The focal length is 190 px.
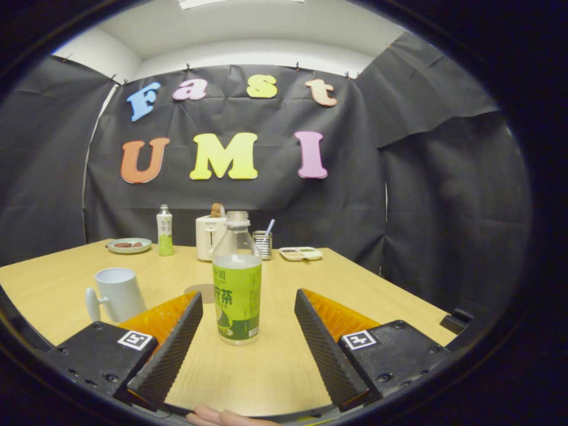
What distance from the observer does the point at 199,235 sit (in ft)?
1.941

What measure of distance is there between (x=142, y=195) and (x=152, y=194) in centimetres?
6.3

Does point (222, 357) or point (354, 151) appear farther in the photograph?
point (354, 151)

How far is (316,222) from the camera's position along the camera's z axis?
0.964m

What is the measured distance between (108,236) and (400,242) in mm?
1615

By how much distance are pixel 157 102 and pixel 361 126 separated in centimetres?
128.3

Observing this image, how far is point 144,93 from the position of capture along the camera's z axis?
2.491 feet

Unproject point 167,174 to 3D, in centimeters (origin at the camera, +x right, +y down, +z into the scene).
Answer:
(-58.0, -23.4, 82.0)

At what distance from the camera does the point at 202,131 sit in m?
0.864

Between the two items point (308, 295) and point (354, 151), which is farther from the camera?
point (354, 151)

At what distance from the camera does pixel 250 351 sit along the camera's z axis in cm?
18.5

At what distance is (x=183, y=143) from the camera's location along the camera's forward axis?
0.838 m

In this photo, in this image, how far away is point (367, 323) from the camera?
0.087 metres

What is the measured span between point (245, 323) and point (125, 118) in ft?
4.566

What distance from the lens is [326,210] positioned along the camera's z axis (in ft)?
3.187

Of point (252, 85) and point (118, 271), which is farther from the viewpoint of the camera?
point (252, 85)

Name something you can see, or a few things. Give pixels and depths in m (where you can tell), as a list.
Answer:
- white cup (118, 293): 0.175 m
- small green-and-white bottle (164, 230): 0.600 m
- clear bottle (236, 278)
- metal holder (262, 244): 0.686 m
- plate (129, 245)
- white toaster (211, 236): 0.587 m

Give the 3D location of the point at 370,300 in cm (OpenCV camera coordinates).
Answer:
(19.4, 20.7, 33.4)
